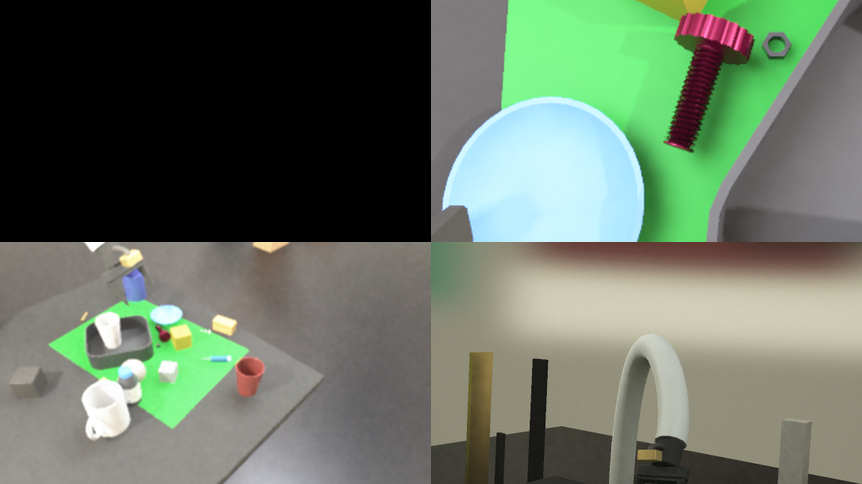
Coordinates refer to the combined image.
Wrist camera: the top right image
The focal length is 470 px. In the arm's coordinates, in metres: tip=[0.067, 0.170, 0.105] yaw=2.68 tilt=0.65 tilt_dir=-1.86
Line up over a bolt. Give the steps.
Bolt: at (703, 70)
Spot straight below the gripper: (711, 212)
Offset right in the image ~ -0.005 m
Offset up in the image ~ 0.064 m
Image right, in the arm's axes = (cos(yaw), sin(yaw)) = (cos(2.68), sin(2.68)) = (-0.895, 0.445)
Image up, in the arm's axes = (-sin(yaw), cos(yaw)) = (-0.445, -0.895)
Move = offset right * image right + offset up * image up = -0.005 * (-0.895, 0.445) + 0.064 * (-0.445, -0.895) = (-0.024, -0.060) m
Goal = tip + move = (0.067, 0.170) + (-0.024, -0.060) = (0.043, 0.110) m
Distance to move = sqrt((-0.024)**2 + (-0.060)**2) = 0.065 m
Lined up to begin with (within 0.02 m)? 0.065 >= 0.02, so no
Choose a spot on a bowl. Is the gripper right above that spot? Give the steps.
Bowl: at (546, 207)
Spot straight below the gripper: (711, 212)
Offset right in the image ~ -0.087 m
Offset up in the image ~ 0.000 m
Image right, in the arm's axes = (cos(yaw), sin(yaw)) = (cos(2.68), sin(2.68)) = (-0.895, 0.445)
Image up, in the arm's axes = (-sin(yaw), cos(yaw)) = (-0.445, -0.895)
Move = offset right * image right + offset up * image up = -0.087 * (-0.895, 0.445) + 0.000 * (-0.445, -0.895) = (0.078, -0.039) m
Goal = tip + move = (0.067, 0.170) + (0.078, -0.039) = (0.145, 0.131) m
Distance to move = sqrt(0.078**2 + (-0.039)**2) = 0.087 m
Lined up (within 0.02 m)? 0.087 >= 0.02, so no
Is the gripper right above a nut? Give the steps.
Nut: at (776, 37)
Spot straight below the gripper: (711, 212)
Offset right in the image ~ 0.031 m
Offset up in the image ~ 0.085 m
Image right, in the arm's axes = (cos(yaw), sin(yaw)) = (cos(2.68), sin(2.68)) = (-0.895, 0.445)
Image up, in the arm's axes = (-sin(yaw), cos(yaw)) = (-0.445, -0.895)
Move = offset right * image right + offset up * image up = 0.031 * (-0.895, 0.445) + 0.085 * (-0.445, -0.895) = (-0.066, -0.062) m
Goal = tip + move = (0.067, 0.170) + (-0.066, -0.062) = (0.001, 0.108) m
Distance to move = sqrt((-0.066)**2 + (-0.062)**2) = 0.091 m
Lined up (within 0.02 m)? 0.091 >= 0.02, so no
